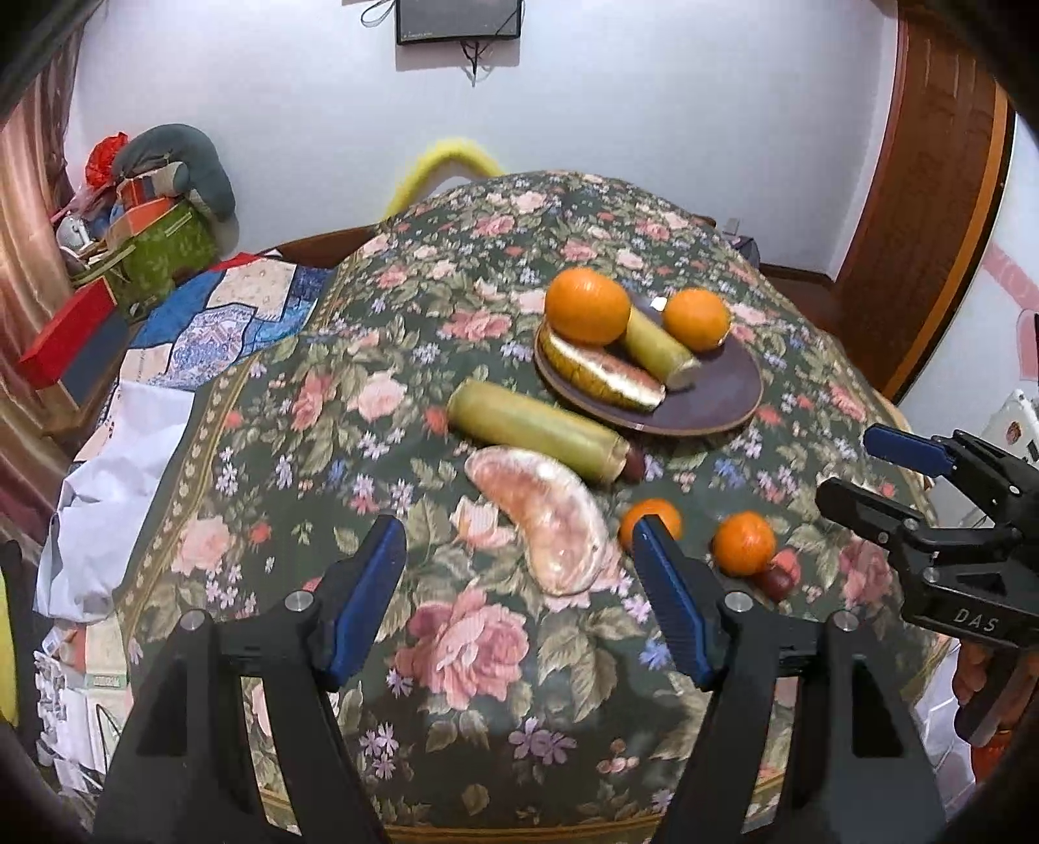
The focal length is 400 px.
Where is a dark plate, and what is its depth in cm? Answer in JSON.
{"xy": [728, 390], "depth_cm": 29.8}
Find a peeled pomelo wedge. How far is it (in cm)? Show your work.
Pixel: (549, 520)
Edges: (517, 529), (584, 487)
Size in pixels = √((584 - 517)² + (529 - 487)²) = 79 px
Actual size ≈ 4.3 cm
Distance = focal length × actual size / size in pixels = 400 × 4.3 / 79 = 21.8 cm
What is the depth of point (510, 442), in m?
0.239
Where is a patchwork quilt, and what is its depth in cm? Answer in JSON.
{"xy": [215, 312], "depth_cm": 64.7}
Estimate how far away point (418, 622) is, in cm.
16.7
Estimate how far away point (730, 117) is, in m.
1.123
